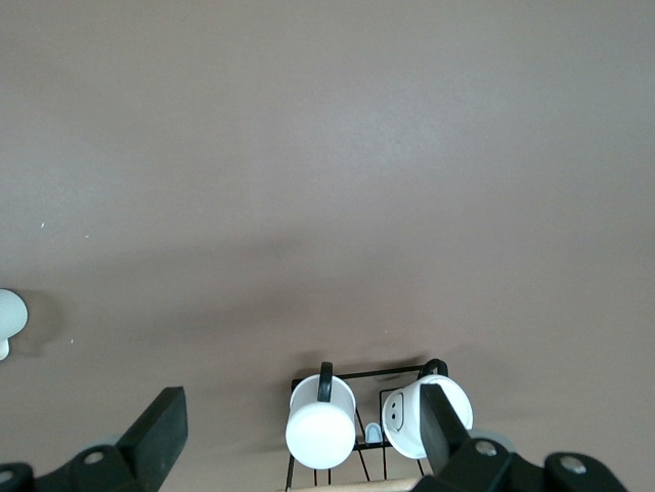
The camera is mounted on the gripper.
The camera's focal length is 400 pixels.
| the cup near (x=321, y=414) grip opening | 8.0 cm |
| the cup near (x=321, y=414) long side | 12.6 cm |
